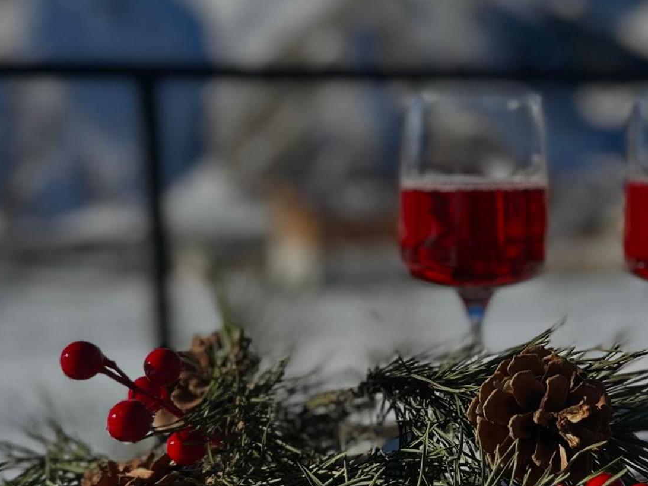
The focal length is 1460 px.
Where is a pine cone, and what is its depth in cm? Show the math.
Pixel: (541, 415)
Edges: (476, 396), (607, 437)
Apparent size = √((607 - 476)² + (437 - 396)²) = 137 px
True size ≈ 5.2 cm
Depth = focal length × true size / apparent size = 1460 × 5.2 / 137 = 55.4 cm
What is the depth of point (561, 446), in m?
0.551
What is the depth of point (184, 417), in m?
0.583
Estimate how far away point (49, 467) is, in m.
0.617
